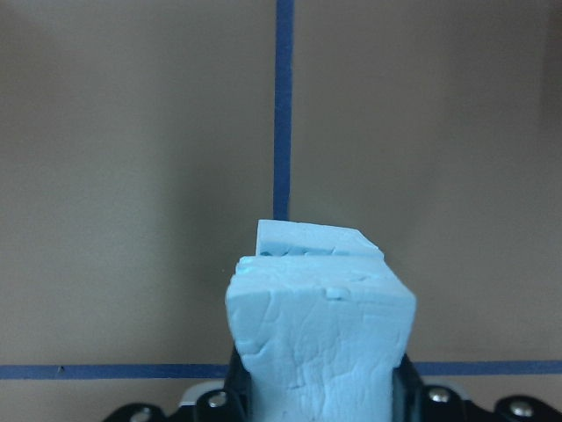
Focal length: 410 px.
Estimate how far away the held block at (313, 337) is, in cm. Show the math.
True size: about 6.1 cm
Endpoints: (234, 337), (407, 337)
Size in pixels = 407 - 234 = 173 px
Depth = focal length * true size / size in pixels = 410 * 6.1 / 173 = 14.5 cm
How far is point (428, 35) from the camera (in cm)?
23.1
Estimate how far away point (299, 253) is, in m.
0.207
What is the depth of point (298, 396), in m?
0.146
